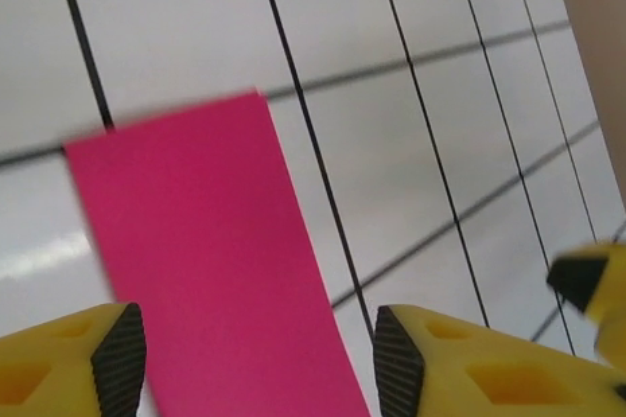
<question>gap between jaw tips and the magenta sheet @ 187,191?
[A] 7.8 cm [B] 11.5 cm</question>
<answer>B</answer>
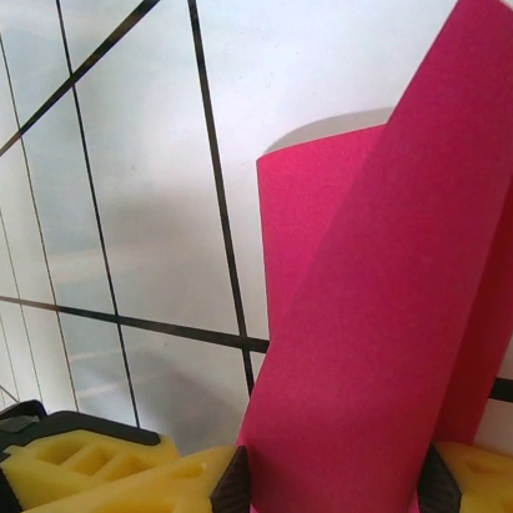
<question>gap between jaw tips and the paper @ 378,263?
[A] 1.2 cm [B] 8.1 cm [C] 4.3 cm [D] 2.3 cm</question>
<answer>C</answer>
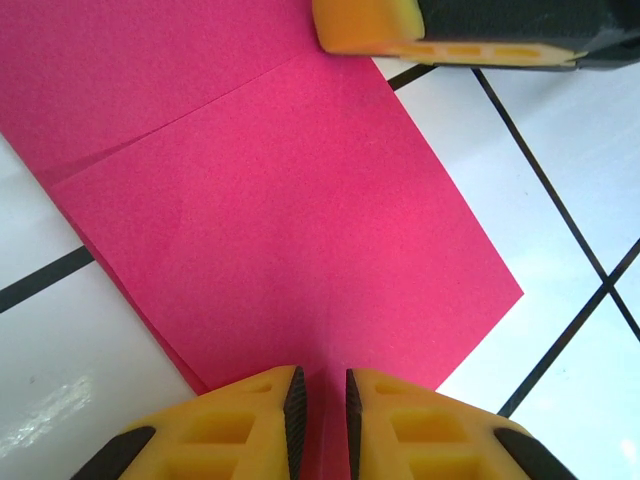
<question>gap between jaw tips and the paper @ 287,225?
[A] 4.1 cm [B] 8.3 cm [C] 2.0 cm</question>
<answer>A</answer>
